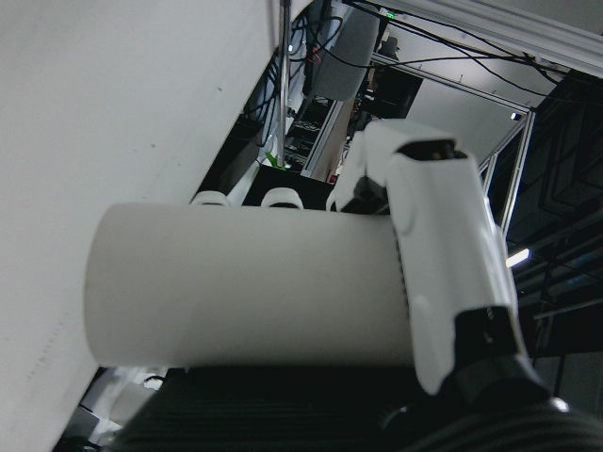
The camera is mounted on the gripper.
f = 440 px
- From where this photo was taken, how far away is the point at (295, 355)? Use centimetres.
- 11.1 cm.
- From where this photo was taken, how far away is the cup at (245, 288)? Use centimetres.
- 10.6 cm.
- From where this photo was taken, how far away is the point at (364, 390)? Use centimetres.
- 11.3 cm.
